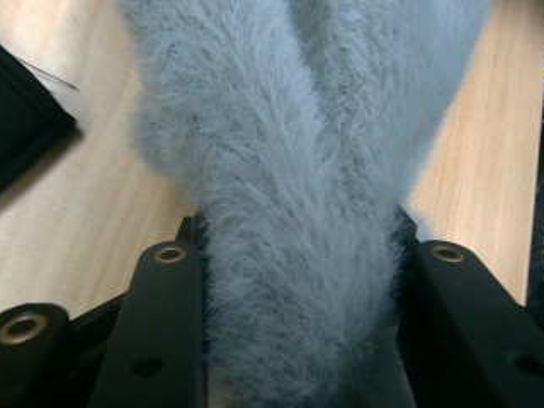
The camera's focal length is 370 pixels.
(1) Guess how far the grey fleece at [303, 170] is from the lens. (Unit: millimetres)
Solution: Looks like 78mm.
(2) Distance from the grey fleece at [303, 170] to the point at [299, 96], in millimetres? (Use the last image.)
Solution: My estimate is 16mm.
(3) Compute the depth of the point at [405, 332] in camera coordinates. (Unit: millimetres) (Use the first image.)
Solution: Close to 79mm.
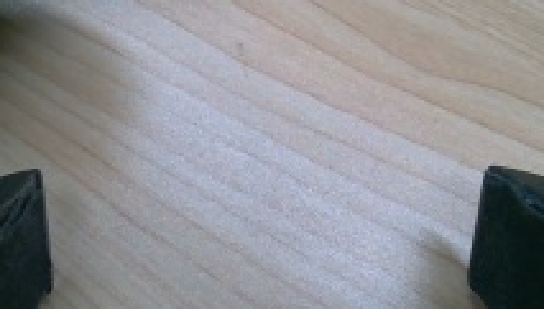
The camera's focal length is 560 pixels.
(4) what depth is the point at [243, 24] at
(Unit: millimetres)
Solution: The point at [243, 24] sits about 134mm away.
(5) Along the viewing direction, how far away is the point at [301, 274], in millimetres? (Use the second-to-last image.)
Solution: 75mm or so.
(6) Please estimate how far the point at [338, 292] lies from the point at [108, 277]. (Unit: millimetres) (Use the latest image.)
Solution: It comes to 43mm.
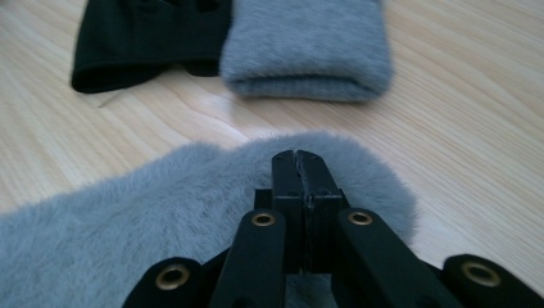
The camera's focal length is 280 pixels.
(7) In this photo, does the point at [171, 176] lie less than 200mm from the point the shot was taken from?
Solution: Yep
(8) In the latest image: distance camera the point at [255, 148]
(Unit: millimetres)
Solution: About 130mm from the camera.
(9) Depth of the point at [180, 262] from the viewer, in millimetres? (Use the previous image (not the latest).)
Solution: It's about 103mm away.
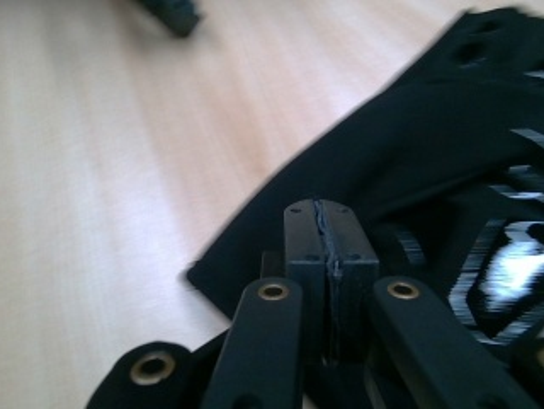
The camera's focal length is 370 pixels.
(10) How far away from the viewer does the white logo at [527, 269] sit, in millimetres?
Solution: Around 98mm.
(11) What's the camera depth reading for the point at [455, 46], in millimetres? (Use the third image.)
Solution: Around 173mm.
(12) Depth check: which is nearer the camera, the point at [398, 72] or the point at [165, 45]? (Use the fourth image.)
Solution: The point at [398, 72] is nearer the lens.
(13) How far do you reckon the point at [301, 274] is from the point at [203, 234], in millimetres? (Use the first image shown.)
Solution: Estimated: 24mm.
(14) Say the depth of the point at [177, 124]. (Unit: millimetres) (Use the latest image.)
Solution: Approximately 169mm.
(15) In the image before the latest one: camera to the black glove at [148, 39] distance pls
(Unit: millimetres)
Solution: Maybe 160mm.
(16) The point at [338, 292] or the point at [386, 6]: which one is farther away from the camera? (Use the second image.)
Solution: The point at [386, 6], it's more distant.
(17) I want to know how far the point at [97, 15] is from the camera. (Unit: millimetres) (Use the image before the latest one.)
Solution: It's about 169mm away.
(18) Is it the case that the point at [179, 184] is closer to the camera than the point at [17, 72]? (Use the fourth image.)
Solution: Yep
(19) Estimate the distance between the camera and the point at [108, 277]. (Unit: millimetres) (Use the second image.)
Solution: 100mm from the camera.
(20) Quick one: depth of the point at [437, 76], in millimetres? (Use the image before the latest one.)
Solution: It's roughly 162mm from the lens.
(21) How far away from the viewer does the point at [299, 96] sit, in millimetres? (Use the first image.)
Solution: Around 80mm.
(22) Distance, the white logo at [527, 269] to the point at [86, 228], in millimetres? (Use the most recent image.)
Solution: Roughly 154mm.
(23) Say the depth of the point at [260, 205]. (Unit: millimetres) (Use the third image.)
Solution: Somewhere near 85mm.
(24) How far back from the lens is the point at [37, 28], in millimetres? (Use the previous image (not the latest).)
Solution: Estimated at 188mm.
